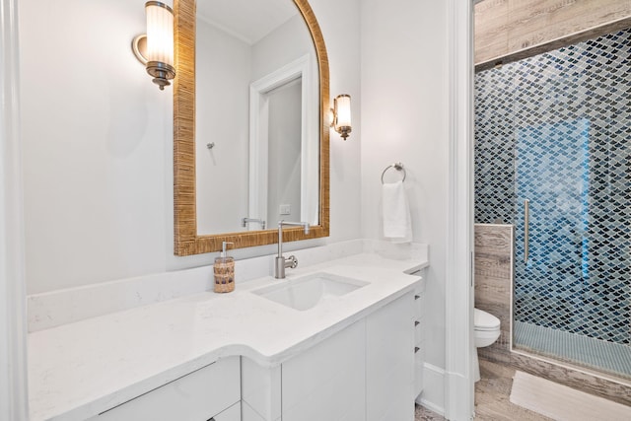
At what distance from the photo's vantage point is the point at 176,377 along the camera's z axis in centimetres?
66

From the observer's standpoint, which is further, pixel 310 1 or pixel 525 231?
pixel 525 231

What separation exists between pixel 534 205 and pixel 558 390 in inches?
56.9

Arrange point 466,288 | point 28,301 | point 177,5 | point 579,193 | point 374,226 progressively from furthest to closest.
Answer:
point 579,193 > point 374,226 > point 466,288 > point 177,5 > point 28,301

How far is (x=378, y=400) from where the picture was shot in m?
1.11

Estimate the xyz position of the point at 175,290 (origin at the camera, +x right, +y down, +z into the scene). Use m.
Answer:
(-0.52, 0.30, 1.10)

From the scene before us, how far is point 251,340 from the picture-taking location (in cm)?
78

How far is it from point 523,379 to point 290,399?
1.88 meters

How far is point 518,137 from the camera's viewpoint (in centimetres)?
259

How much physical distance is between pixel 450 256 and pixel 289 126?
1.09m

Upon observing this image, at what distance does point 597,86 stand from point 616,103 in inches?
7.2

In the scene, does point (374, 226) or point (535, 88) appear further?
point (535, 88)

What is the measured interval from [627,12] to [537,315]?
2.22 meters

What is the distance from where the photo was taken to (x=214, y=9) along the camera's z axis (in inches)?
47.9

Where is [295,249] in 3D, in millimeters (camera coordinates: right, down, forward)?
(-109, 213, 1598)

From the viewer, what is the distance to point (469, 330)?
5.00ft

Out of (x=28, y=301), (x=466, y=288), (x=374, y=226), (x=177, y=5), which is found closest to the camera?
(x=28, y=301)

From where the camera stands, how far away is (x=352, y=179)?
1.95m

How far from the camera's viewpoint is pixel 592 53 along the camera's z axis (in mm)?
2275

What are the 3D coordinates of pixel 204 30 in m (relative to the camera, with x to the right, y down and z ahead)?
(-0.45, -0.73, 1.19)

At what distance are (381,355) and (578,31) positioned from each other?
240cm

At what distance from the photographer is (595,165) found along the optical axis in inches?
90.1

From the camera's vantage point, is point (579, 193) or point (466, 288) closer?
point (466, 288)
